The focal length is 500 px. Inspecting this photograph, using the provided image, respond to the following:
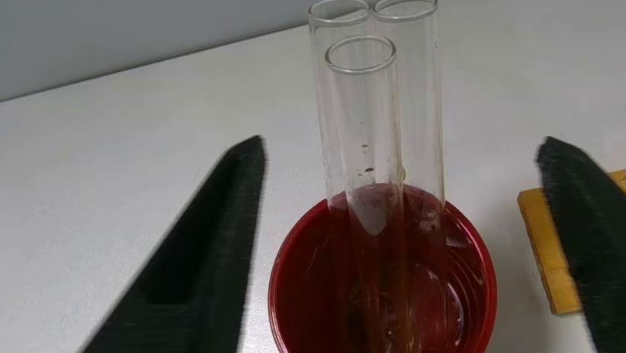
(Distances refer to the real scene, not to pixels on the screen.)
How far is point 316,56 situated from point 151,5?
110 mm

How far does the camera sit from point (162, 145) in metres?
0.343

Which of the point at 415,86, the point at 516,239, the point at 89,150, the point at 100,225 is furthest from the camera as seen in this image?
the point at 89,150

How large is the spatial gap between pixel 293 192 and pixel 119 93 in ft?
0.525

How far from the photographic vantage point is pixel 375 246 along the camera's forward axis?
0.196m

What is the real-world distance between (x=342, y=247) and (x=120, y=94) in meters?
0.239

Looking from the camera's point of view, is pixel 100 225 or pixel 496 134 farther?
pixel 100 225

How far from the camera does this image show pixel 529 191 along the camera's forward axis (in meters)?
0.250

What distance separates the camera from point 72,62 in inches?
14.59

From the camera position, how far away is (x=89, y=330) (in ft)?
0.999

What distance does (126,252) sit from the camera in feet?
1.044

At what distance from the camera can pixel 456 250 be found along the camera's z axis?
0.618ft

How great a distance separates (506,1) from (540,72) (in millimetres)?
59

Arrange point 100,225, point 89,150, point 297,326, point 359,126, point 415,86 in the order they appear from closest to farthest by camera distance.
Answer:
point 359,126 < point 297,326 < point 415,86 < point 100,225 < point 89,150

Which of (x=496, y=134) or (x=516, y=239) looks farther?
(x=496, y=134)

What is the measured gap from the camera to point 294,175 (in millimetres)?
307

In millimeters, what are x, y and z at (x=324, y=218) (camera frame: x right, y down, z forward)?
(5, 16, 198)

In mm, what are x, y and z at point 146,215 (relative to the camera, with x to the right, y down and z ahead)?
(-104, 24, 325)

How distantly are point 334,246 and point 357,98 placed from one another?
0.256 ft

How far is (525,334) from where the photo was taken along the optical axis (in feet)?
0.782

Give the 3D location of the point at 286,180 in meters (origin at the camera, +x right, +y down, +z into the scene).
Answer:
(-0.015, 0.002, 0.308)

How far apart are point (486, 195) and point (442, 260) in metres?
0.085
